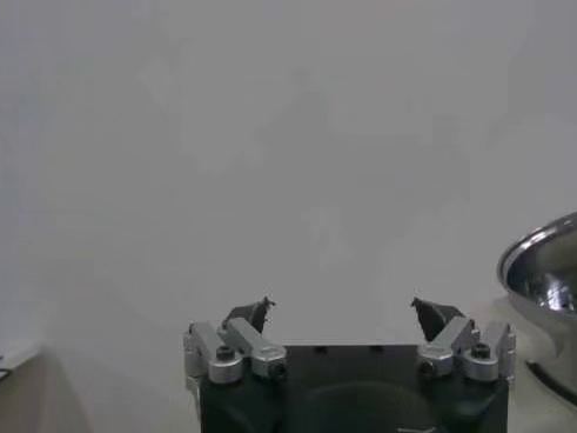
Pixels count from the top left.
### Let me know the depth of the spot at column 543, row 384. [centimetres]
28.6 cm

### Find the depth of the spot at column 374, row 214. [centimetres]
58.7 cm

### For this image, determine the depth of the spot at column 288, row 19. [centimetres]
55.2 cm

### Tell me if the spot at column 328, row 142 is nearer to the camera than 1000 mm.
Yep

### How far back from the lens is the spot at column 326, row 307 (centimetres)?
62.0 cm

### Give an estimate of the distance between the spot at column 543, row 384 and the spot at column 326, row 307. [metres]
0.362 m

